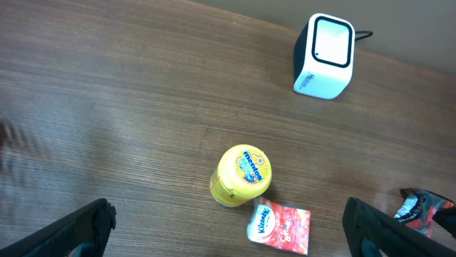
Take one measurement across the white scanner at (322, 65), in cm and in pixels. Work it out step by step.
Real size ≈ 14.2 cm
Opposite edges: (320, 97), (326, 14)
Apparent size = √((326 − 320)² + (97 − 14)²) = 83 px
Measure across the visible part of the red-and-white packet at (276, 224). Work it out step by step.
Real size ≈ 7.3 cm
Opposite edges: (251, 217), (308, 233)
Apparent size = √((308 − 251)² + (233 − 217)²) = 59 px
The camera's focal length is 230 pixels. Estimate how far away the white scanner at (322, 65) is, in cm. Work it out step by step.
Distance from the camera = focal length × real size ÷ apparent size = 230 × 14.2 ÷ 83 = 39.3 cm
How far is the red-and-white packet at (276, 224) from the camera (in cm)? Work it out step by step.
Distance from the camera = focal length × real size ÷ apparent size = 230 × 7.3 ÷ 59 = 28.5 cm
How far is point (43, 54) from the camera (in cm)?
35.0
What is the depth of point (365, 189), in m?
0.366
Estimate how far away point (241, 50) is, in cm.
44.3
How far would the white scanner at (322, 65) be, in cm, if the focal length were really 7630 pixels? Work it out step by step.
Distance from the camera = focal length × real size ÷ apparent size = 7630 × 14.2 ÷ 83 = 1305.4 cm
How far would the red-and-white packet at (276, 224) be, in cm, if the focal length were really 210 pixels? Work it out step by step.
Distance from the camera = focal length × real size ÷ apparent size = 210 × 7.3 ÷ 59 = 26.0 cm
